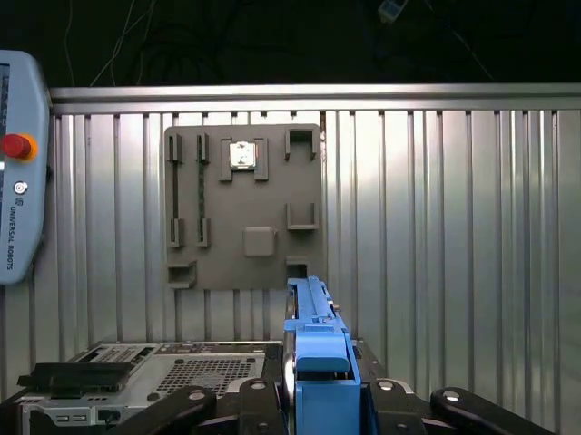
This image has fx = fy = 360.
How far off is the counter near <453, 227> from whoever took this picture, in mm? No need to be exact. Tell me briefly.
Answer: Close to 489 mm.
Answer this for the image: pixel <285, 135> closer to the camera than the disk near <314, 341>?
Answer: no
How far is pixel <141, 143> from the disk near <314, 341>, in mm? No need to be exact. Answer in a sentence.
Answer: I'd say 441 mm.
Please estimate how far the counter near <453, 227> lies from pixel <80, 36>. I need it in mm. No need to be exact. Tell me briefly.
Answer: Straight line: 1467 mm.
the depth at pixel <80, 36>, in mm? No need to be exact. Answer in a sentence.
Answer: I'd estimate 1310 mm.
What's the camera's distance to pixel <173, 114>, in mm? No need to be exact. Answer in a sentence.
Answer: I'd say 486 mm.
